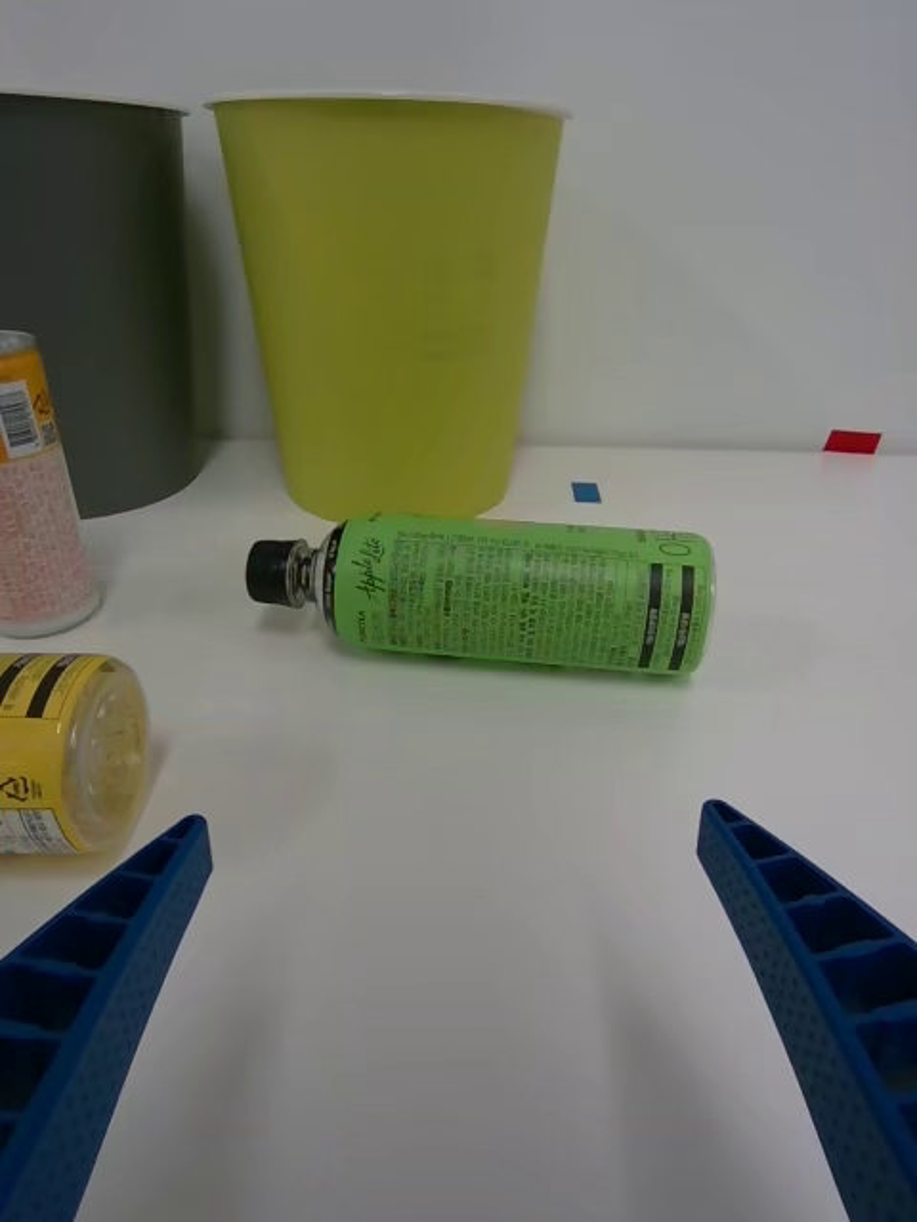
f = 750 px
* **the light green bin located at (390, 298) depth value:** 397 millimetres
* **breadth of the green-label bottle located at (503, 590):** 62 millimetres
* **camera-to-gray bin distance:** 420 millimetres
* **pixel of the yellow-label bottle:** (63, 749)
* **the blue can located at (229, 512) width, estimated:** no blue can in this image
